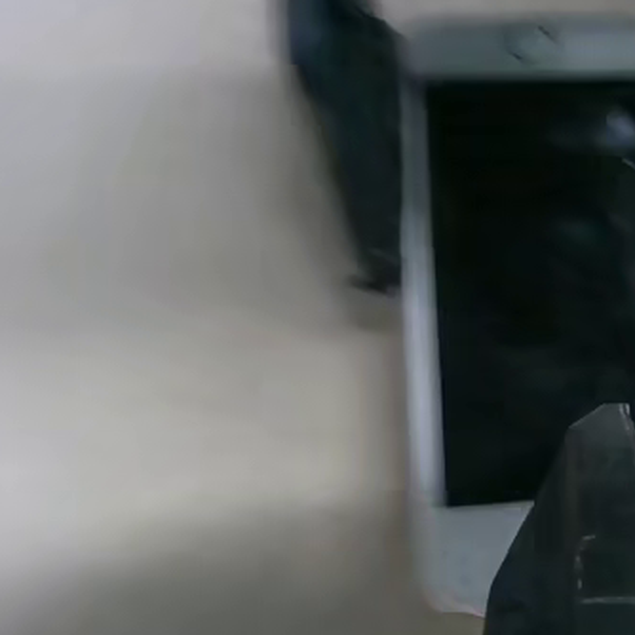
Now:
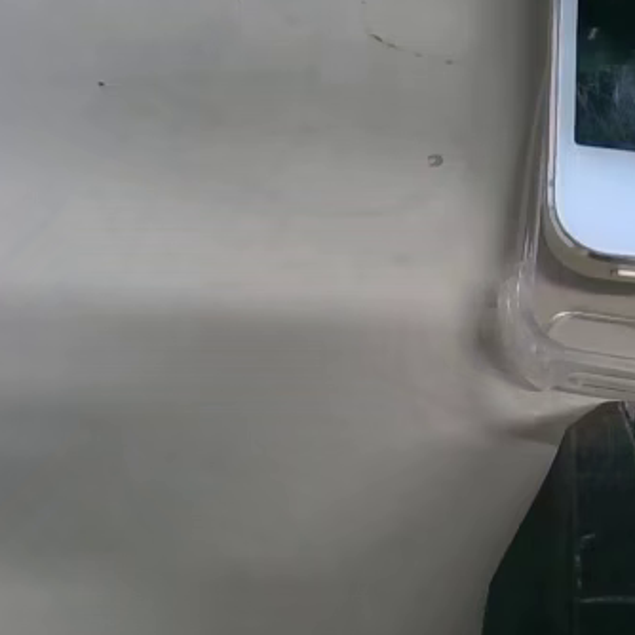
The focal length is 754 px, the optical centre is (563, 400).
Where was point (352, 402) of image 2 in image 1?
out of view
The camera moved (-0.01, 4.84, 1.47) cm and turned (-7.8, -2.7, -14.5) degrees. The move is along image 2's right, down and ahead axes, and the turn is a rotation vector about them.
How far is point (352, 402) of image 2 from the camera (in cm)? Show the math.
Match in image 1: out of view, so can't triangulate
Depth by eye ~ 10.0 cm
